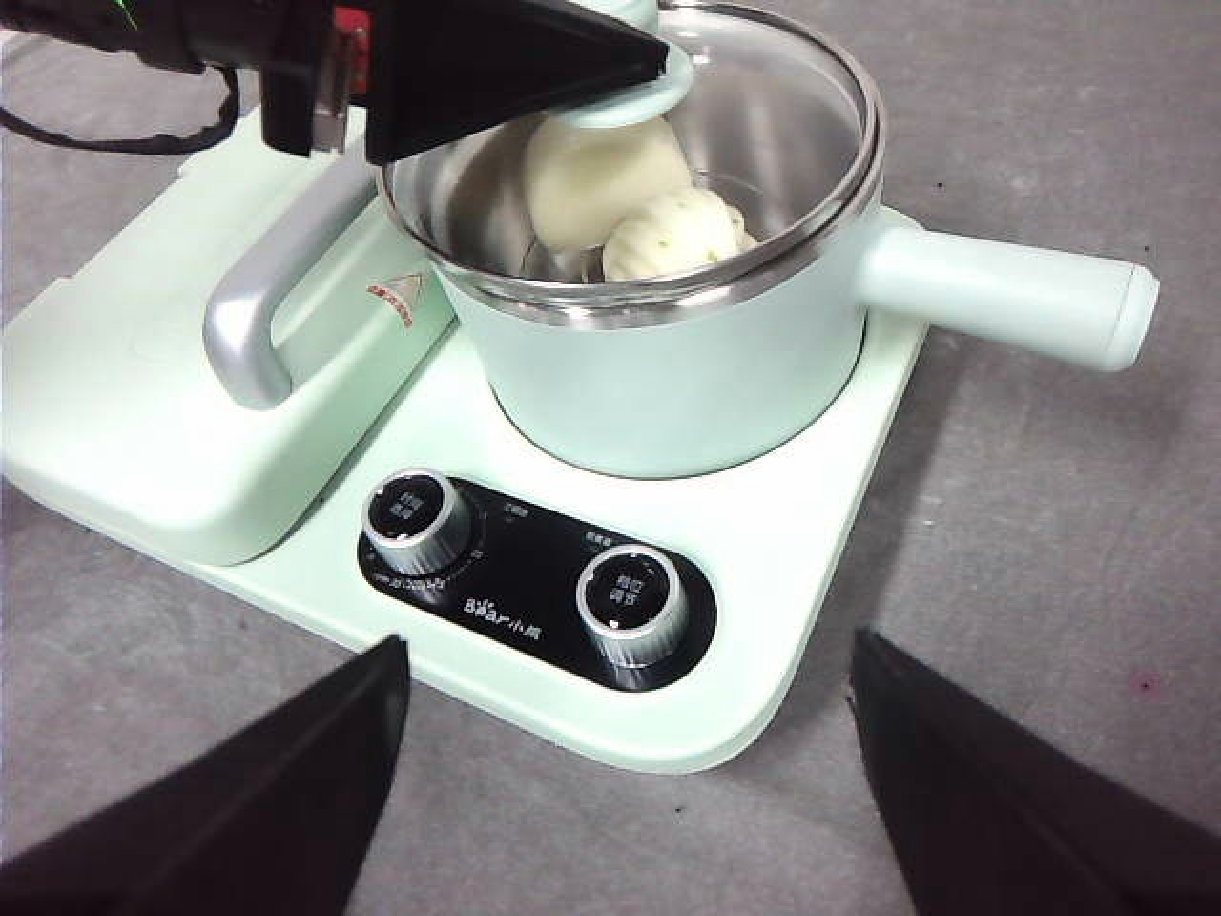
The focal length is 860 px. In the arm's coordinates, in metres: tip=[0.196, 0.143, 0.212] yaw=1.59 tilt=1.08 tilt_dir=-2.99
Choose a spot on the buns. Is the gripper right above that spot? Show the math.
Buns: at (630, 201)
Spot straight below the gripper: below the image
Error right in the image ≈ -0.017 m
Error up in the image ≈ 0.218 m
Image right, in the arm's axes = (cos(yaw), sin(yaw)) = (cos(1.59), sin(1.59)) = (-0.019, 1.000)
Image up, in the arm's axes = (-sin(yaw), cos(yaw)) = (-1.000, -0.019)
Move = error right * image right + error up * image up = -0.017 * (-0.019, 1.000) + 0.218 * (-1.000, -0.019) = (-0.218, -0.021) m
New position = tip + move = (0.196, 0.143) + (-0.218, -0.021) = (-0.022, 0.122) m
Length of the move = sqrt((-0.218)^2 + (-0.021)^2) = 0.219 m
Lined up (within 0.02 m)? 0.219 >= 0.02, so no
